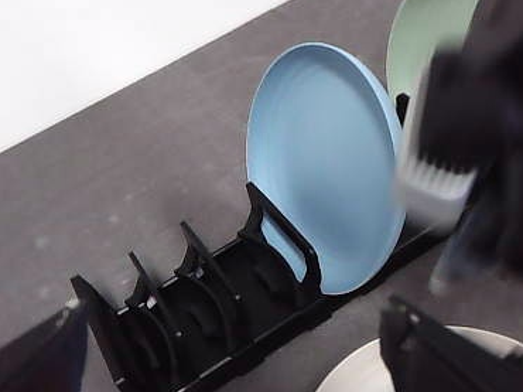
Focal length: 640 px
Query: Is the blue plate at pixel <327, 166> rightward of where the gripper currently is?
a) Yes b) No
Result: a
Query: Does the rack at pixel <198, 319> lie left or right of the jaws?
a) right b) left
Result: b
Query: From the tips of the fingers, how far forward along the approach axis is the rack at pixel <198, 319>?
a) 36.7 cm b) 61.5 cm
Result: a
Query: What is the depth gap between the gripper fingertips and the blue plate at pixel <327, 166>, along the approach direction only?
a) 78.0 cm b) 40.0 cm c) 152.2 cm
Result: b
